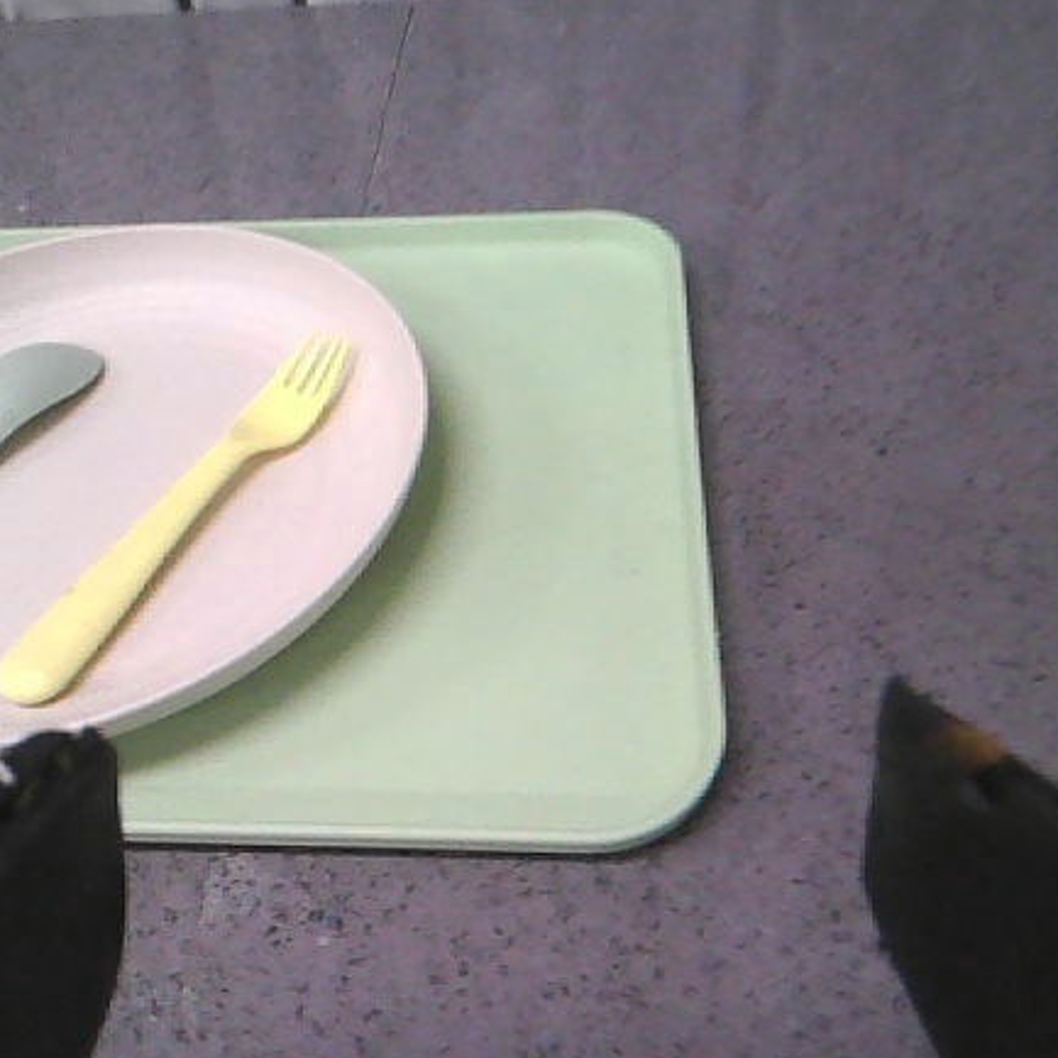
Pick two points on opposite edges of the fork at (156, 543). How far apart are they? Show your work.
Real size ≈ 16.2 cm
Edge pixels: (10, 698), (348, 342)
Size in the image = √((348 - 10)² + (698 - 342)²) = 491 px
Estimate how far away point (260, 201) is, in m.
0.52
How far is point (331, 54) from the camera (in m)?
0.61
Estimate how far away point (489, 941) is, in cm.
28.0
